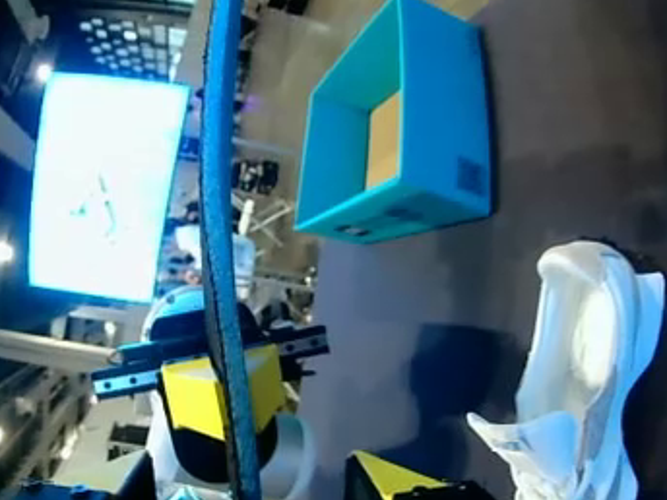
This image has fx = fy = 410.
I want to know how far the insole seen at (229, 316) is from the camera.
Options: 9.6 cm | 5.7 cm
9.6 cm
Is point (479, 316) nearer to the camera than point (291, 144), or the other way round?
Options: point (479, 316) | point (291, 144)
point (479, 316)
Distance of point (121, 250) from the lens?
Options: 389.5 cm | 165.5 cm | 253.9 cm | 107.9 cm
165.5 cm
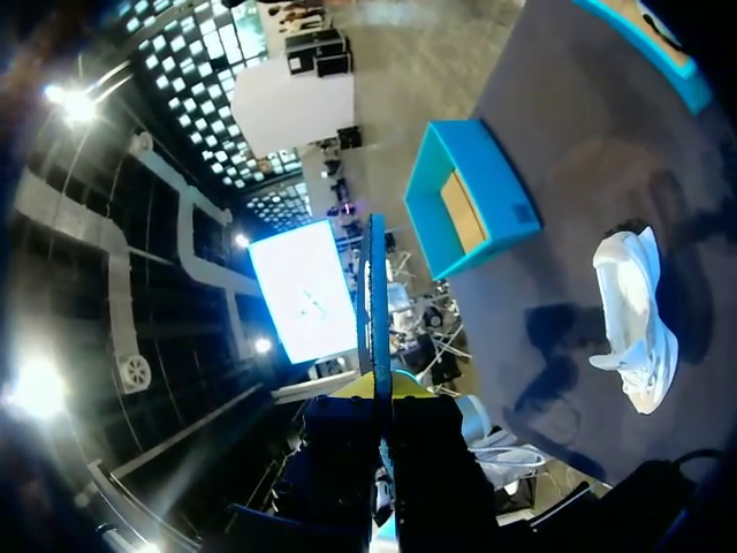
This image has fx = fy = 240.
I want to know how far point (214, 221) is from the camera.
Options: 1156.1 cm | 554.4 cm | 127.5 cm | 265.9 cm
554.4 cm
Is point (495, 128) nearer to the camera than the insole seen at (377, 288), or the other way round?
Options: the insole seen at (377, 288) | point (495, 128)
the insole seen at (377, 288)
Distance of point (242, 228) from the lens?
Options: 643.1 cm | 408.8 cm
643.1 cm
